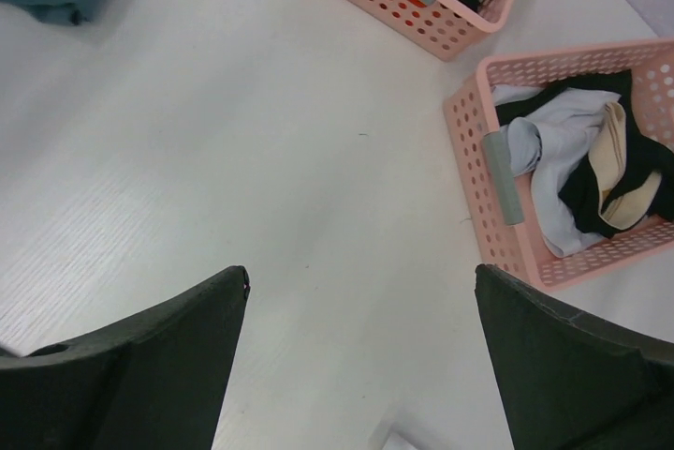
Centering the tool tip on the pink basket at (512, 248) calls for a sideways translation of 14 cm to the right.
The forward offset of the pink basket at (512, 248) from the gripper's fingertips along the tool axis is 13 cm.
